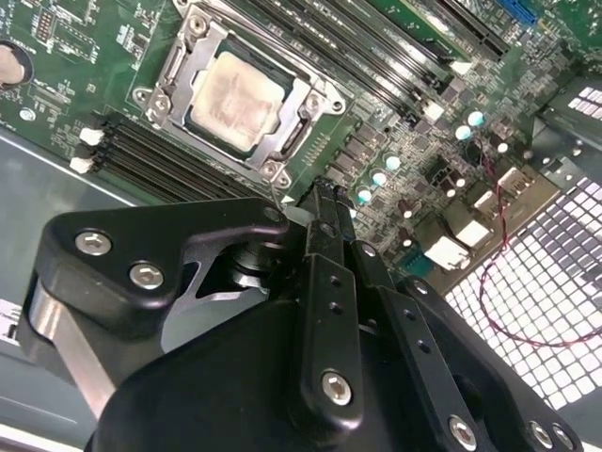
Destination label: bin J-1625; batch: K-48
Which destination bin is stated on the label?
The stated destination bin is J-1625.
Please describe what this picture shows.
A black mechanical gripper is positioned over a green computer circuit board with a processor socket and memory slots, inside a metal case.
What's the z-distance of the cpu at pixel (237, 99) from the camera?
Close to 0.198m.
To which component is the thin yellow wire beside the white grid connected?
The wire is red, not yellow; its connection is unclear.
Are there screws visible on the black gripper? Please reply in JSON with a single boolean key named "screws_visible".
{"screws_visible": true}
